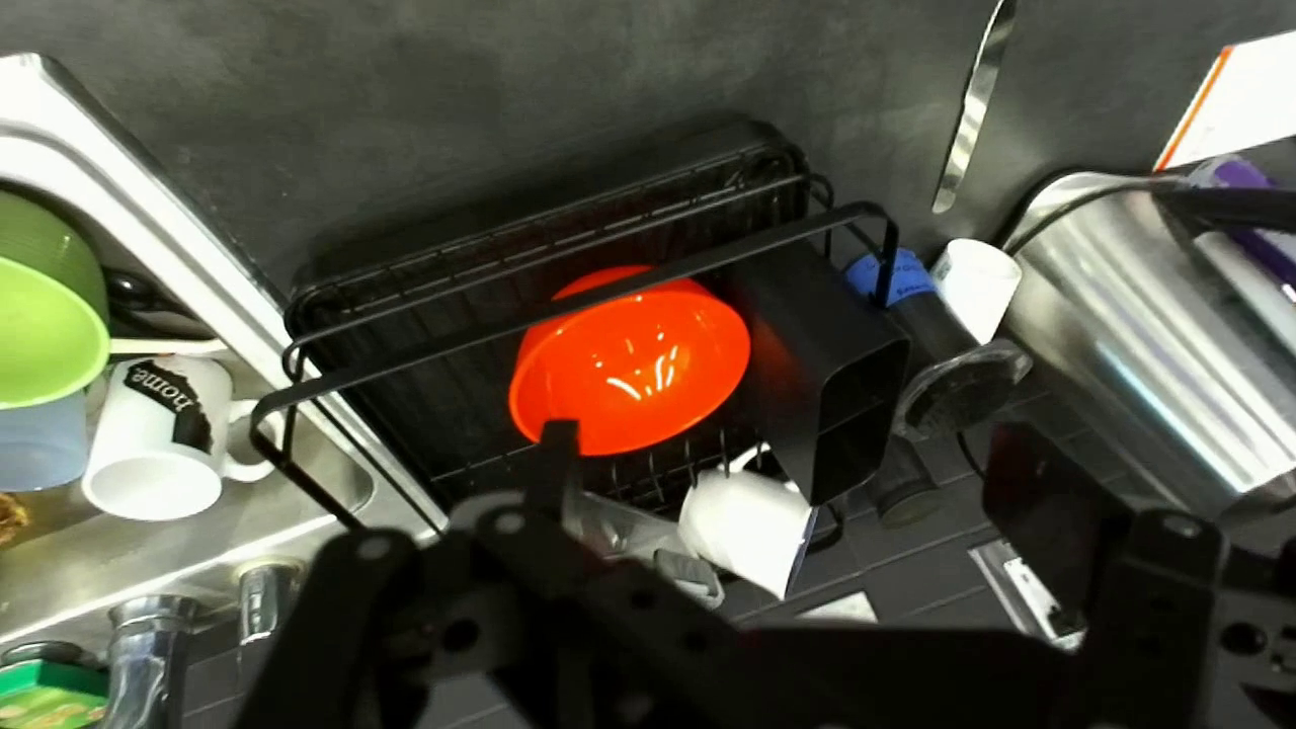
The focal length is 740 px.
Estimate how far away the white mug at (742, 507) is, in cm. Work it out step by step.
Real size: about 9.6 cm
Edge pixels: (697, 483), (807, 541)
Size in pixels = sqrt((807 - 697)^2 + (541 - 483)^2) = 124 px
Distance from the camera = focal length * real size / size in pixels = 740 * 9.6 / 124 = 57.3 cm
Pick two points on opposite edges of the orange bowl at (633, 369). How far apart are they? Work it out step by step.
Real size: about 13.8 cm
Edge pixels: (511, 412), (747, 334)
Size in pixels = sqrt((747 - 511)^2 + (412 - 334)^2) = 249 px
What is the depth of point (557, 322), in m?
0.376
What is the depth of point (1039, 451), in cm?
14.0
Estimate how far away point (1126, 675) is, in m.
0.076
